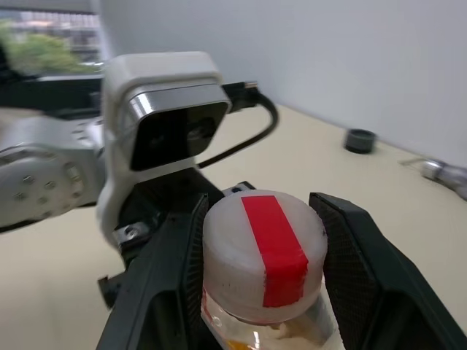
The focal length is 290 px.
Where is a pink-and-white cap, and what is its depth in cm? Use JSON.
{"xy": [263, 255], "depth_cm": 7.5}
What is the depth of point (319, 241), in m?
0.081
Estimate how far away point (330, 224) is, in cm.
8.2
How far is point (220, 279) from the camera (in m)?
0.079
